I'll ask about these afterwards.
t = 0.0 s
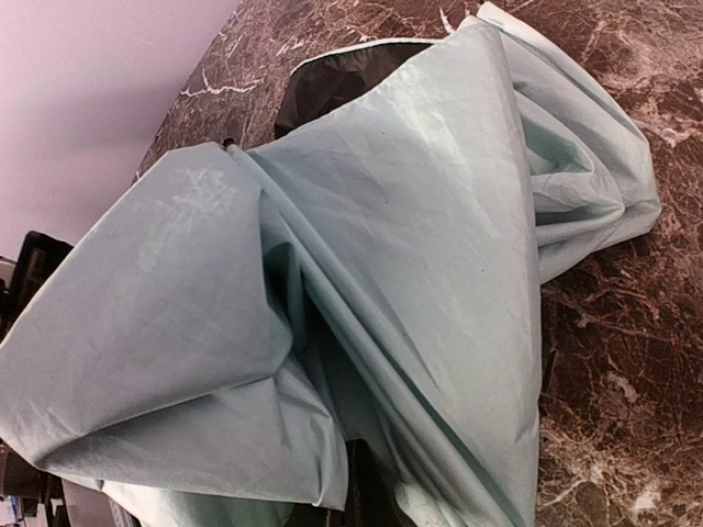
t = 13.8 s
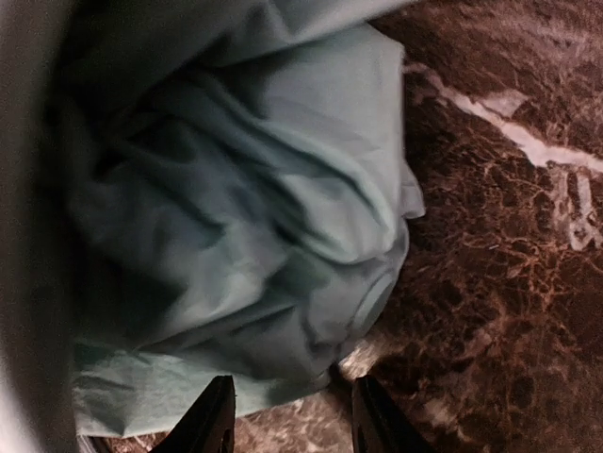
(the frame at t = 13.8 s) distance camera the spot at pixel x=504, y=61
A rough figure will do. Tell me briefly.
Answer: About 3 inches from the camera.
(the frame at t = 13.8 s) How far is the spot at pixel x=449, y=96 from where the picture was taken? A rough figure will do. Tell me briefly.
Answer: 3 inches from the camera.
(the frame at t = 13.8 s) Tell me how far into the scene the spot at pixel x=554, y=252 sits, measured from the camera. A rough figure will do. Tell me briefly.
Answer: Estimated at 3 inches.
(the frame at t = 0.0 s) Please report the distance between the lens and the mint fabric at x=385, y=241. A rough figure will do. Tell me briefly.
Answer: The mint fabric at x=385, y=241 sits about 4 inches away.
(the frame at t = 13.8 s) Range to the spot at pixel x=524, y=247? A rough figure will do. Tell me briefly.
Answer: Roughly 3 inches from the viewpoint.
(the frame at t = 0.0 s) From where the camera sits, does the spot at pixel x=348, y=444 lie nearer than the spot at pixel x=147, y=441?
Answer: No
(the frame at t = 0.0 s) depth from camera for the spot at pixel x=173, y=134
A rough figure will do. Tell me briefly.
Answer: 19 inches.
